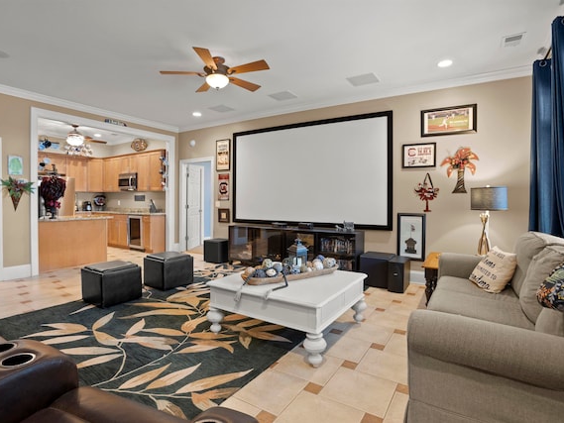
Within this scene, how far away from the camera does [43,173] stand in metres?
7.05

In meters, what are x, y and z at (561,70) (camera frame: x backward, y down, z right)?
(-2.56, -1.10, 2.18)

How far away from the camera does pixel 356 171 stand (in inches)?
202

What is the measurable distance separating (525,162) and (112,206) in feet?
31.2

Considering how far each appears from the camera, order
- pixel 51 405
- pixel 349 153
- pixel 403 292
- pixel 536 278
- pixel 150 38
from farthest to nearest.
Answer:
pixel 349 153 → pixel 403 292 → pixel 150 38 → pixel 536 278 → pixel 51 405

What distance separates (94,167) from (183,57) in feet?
21.8

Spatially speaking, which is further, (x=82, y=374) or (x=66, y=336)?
(x=66, y=336)

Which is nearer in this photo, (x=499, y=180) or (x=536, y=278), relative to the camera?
(x=536, y=278)

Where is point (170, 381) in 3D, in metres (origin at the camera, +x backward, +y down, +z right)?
(-2.12, 1.14, -0.74)

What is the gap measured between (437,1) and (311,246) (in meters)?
3.48

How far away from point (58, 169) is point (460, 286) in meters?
9.20

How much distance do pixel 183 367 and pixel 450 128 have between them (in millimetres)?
4363

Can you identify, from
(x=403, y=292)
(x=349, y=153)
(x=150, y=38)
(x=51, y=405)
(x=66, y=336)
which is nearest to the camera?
(x=51, y=405)

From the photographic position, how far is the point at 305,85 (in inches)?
185

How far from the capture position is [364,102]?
5.09 metres

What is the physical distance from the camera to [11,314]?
10.7 feet

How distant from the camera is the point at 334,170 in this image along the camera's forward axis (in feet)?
17.4

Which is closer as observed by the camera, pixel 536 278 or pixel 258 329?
pixel 536 278

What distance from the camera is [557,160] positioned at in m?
2.72

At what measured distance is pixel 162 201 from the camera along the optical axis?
26.7 feet

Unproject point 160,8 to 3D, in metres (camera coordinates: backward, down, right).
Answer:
(-2.78, -1.79, -1.07)

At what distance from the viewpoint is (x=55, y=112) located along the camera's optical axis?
17.1 feet

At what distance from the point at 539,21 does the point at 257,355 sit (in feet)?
12.9
